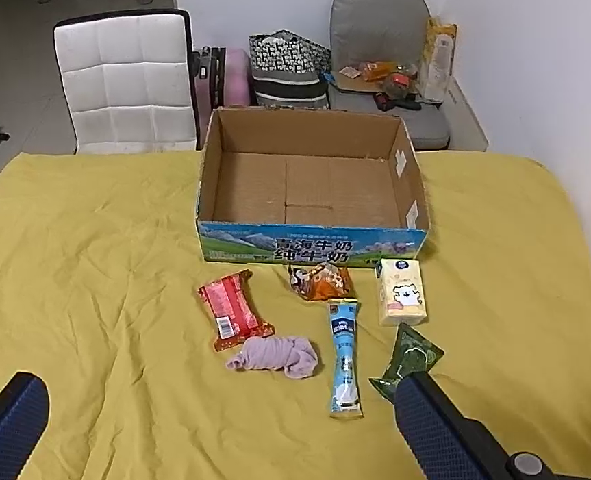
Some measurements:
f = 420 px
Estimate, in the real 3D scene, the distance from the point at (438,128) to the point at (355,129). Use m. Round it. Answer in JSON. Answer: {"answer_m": 0.77}
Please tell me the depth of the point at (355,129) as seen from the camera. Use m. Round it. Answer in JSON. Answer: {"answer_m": 0.75}
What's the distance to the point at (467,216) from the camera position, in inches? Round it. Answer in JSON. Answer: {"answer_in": 29}
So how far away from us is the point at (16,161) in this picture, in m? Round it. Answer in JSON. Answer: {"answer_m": 0.75}
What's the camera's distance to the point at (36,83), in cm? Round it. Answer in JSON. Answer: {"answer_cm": 222}
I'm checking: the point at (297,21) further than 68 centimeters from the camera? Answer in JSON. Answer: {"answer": true}
